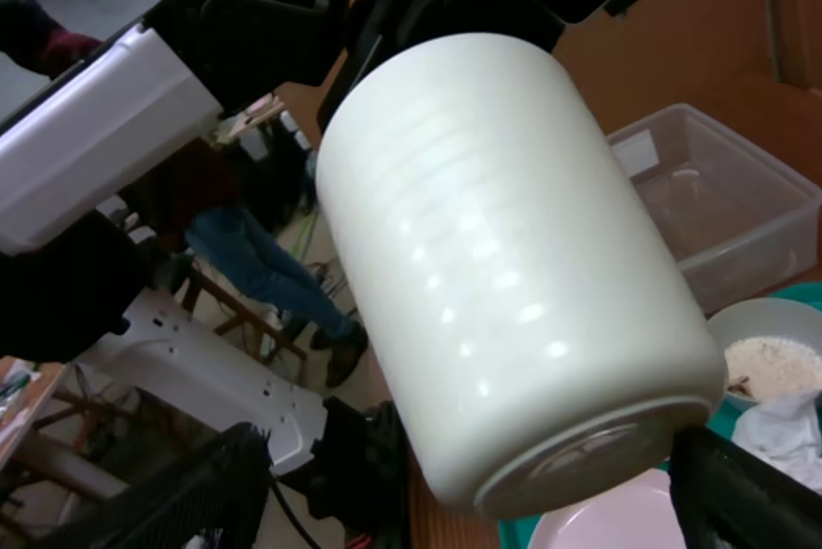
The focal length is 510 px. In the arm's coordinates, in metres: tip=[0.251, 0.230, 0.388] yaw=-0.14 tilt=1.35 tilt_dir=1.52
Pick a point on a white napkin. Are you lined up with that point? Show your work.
White napkin: pixel (778, 436)
Spot straight below the gripper: (467, 450)
Gap right in the image ≈ 0.120 m
Gap up in the image ≈ 0.187 m
Image right, in the arm's axes = (cos(yaw), sin(yaw)) = (cos(-0.14), sin(-0.14)) = (0.990, -0.140)
Image up, in the arm's axes = (-sin(yaw), cos(yaw)) = (0.140, 0.990)
Move = gap right * image right + gap up * image up = 0.120 * (0.990, -0.140) + 0.187 * (0.140, 0.990) = (0.145, 0.168) m
New position = tip + move = (0.251, 0.230) + (0.145, 0.168) = (0.396, 0.398) m
Length of the move = sqrt(0.145^2 + 0.168^2) = 0.222 m
Lined up (within 0.02 m)? 0.222 >= 0.02, so no
